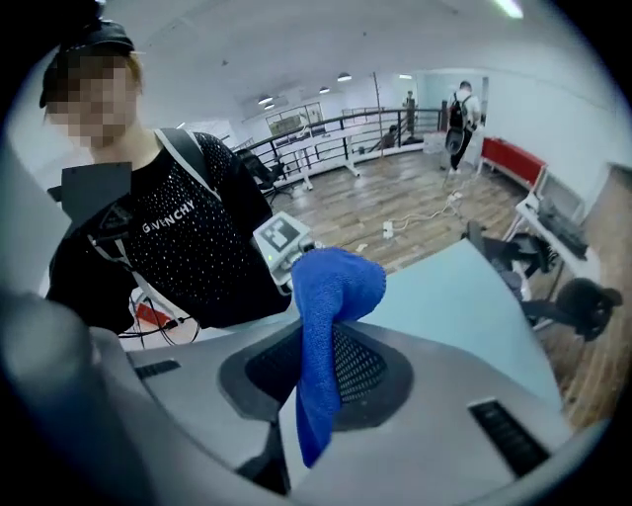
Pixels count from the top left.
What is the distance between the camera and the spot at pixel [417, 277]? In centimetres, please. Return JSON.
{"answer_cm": 44.2}
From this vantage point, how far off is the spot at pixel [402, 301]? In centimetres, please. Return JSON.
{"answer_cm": 40.6}
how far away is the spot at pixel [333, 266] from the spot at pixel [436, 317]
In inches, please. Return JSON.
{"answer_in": 17.9}
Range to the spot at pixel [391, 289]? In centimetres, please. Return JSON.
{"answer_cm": 44.1}
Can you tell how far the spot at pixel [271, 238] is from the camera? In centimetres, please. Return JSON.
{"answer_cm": 22.9}
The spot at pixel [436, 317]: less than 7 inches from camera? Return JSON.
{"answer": false}
